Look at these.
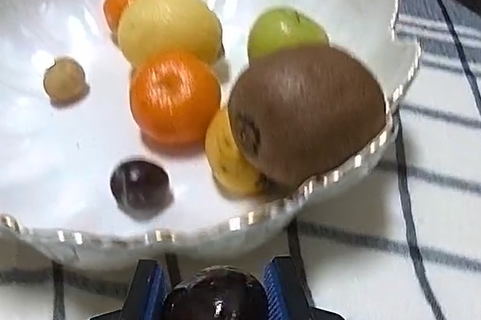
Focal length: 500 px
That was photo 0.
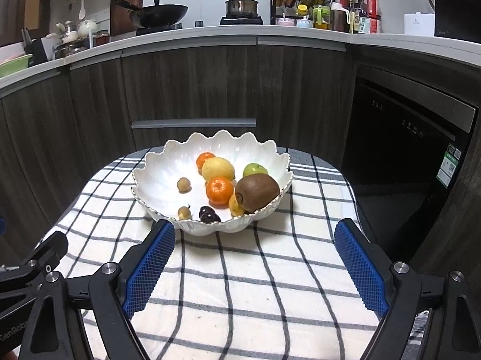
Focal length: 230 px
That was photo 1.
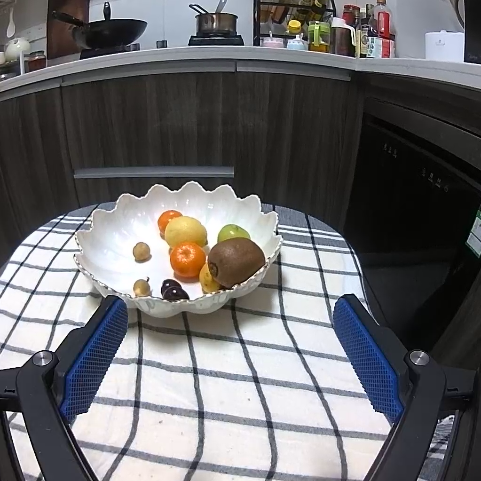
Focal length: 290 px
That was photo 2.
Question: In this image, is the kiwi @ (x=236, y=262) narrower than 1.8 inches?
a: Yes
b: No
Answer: b: No

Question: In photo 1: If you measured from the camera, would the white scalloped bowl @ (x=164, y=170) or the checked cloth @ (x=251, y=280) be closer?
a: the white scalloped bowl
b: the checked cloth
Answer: b: the checked cloth

